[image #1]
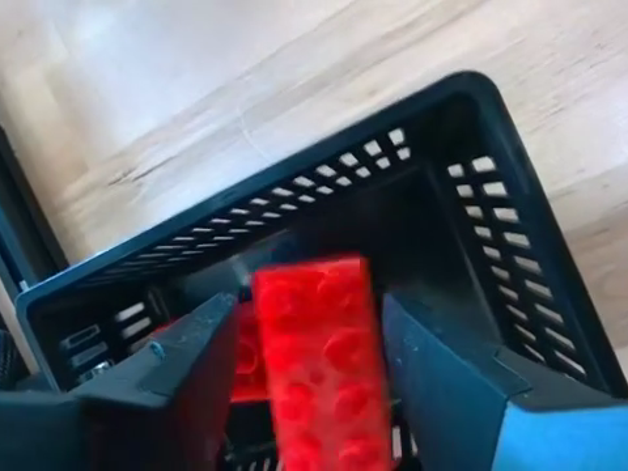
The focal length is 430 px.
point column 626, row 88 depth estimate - 138 mm
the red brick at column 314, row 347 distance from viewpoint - 114 mm
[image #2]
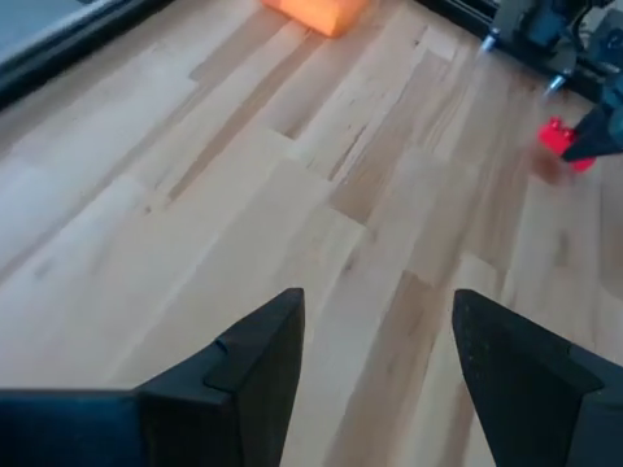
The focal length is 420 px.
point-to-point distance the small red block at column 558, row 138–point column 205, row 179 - 369 mm
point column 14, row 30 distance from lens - 354 mm
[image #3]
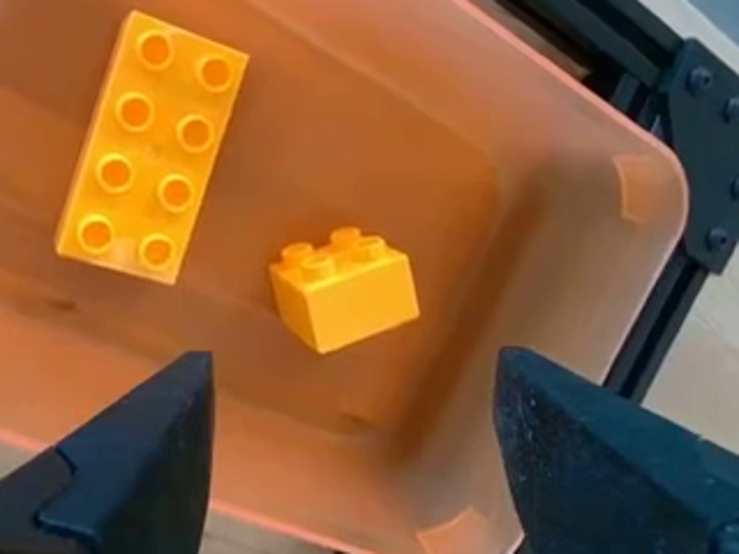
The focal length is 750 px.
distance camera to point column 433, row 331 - 262 mm
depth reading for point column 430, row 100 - 236 mm
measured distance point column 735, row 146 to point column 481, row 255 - 96 mm
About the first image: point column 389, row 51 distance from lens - 151 mm
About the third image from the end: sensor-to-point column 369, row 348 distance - 114 mm
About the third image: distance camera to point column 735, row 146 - 270 mm
